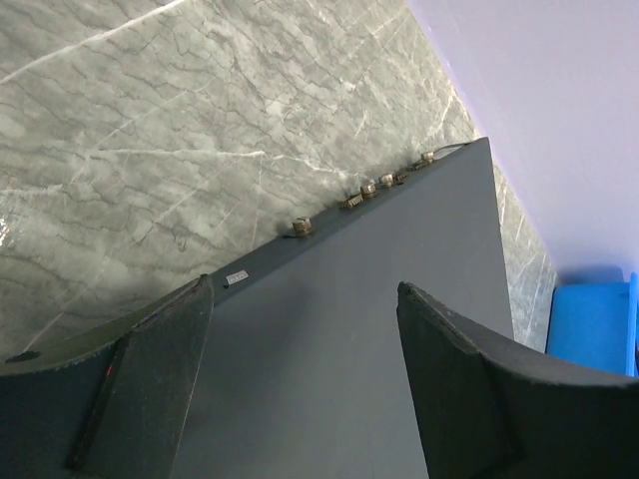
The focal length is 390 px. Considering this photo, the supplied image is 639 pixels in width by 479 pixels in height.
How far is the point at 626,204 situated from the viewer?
52.5cm

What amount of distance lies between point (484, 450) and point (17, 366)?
8.5 centimetres

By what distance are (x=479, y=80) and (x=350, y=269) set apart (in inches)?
12.10

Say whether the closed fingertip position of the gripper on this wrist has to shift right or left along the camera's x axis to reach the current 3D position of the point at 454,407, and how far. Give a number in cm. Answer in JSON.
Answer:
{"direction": "right", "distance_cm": 3.7}

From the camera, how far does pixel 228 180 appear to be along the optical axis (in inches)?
8.24

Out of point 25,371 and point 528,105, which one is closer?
point 25,371

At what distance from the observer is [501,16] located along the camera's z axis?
33.9cm

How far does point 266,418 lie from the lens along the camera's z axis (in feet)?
0.566

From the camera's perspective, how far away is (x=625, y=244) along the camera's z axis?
2.030 ft

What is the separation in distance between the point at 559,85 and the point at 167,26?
0.377 m

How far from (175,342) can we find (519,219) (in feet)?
1.925

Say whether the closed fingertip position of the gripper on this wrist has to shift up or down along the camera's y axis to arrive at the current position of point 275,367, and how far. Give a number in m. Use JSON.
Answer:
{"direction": "down", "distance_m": 0.039}

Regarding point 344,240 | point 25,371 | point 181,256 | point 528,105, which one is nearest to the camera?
point 25,371

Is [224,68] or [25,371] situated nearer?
[25,371]

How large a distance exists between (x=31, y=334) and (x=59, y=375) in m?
0.105

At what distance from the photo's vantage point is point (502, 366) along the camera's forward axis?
2.84 inches

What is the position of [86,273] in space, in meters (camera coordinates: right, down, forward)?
(-0.096, 0.013, 0.160)

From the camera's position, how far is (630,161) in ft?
1.485

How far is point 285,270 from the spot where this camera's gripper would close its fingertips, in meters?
0.033

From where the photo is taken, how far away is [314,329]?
19.5 centimetres

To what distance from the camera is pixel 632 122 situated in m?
0.402

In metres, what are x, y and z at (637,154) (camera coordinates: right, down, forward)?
(0.364, -0.100, 0.440)

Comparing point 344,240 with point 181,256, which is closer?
point 181,256

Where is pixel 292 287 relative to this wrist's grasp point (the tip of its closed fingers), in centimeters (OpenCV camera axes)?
(-0.6, 0.4, 3.4)

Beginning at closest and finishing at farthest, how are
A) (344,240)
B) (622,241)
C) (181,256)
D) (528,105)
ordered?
(181,256), (344,240), (528,105), (622,241)

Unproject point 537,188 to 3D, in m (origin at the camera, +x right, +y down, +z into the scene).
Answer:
(0.310, -0.076, 0.547)

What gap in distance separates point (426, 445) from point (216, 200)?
0.149 metres
